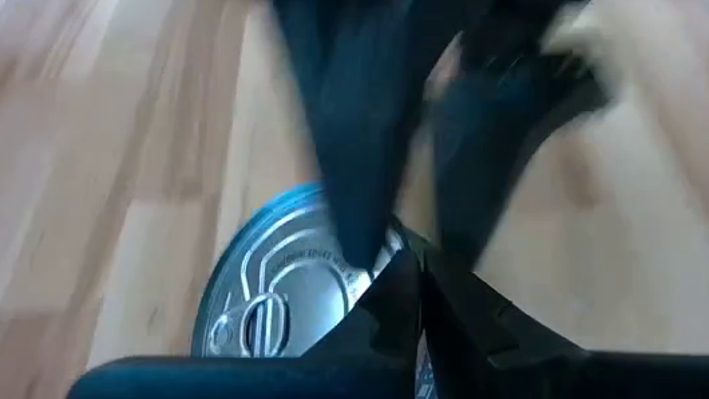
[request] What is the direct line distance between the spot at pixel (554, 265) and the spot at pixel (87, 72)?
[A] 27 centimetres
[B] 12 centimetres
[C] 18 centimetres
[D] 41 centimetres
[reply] [A] 27 centimetres
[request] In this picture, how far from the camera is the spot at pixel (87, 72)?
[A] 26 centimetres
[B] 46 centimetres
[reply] [A] 26 centimetres
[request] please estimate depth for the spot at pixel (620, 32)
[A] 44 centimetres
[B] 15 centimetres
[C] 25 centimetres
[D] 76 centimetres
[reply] [C] 25 centimetres
